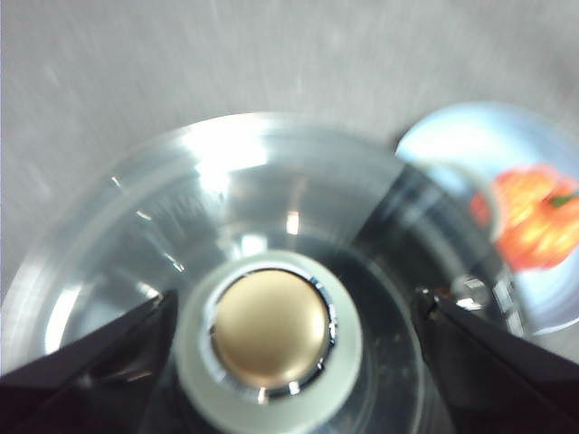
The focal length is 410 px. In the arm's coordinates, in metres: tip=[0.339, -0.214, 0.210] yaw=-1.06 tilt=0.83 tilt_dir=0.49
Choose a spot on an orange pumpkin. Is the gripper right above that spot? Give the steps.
Orange pumpkin: at (537, 198)
Spot straight below the gripper: (295, 308)
Gap right in the picture: about 0.188 m
Gap up in the picture: about 0.119 m
Picture right, in the arm's axes = (cos(yaw), sin(yaw)) = (cos(-1.06), sin(-1.06)) = (0.489, -0.872)
Picture up, in the arm's axes = (-sin(yaw), cos(yaw)) = (0.872, 0.489)
Move = gap right * picture right + gap up * picture up = 0.188 * (0.489, -0.872) + 0.119 * (0.872, 0.489) = (0.196, -0.106) m
New position = tip + move = (0.339, -0.214) + (0.196, -0.106) = (0.535, -0.320) m
Distance to move = sqrt(0.196^2 + (-0.106)^2) = 0.223 m
Lined up (within 0.02 m)? 0.223 >= 0.02, so no
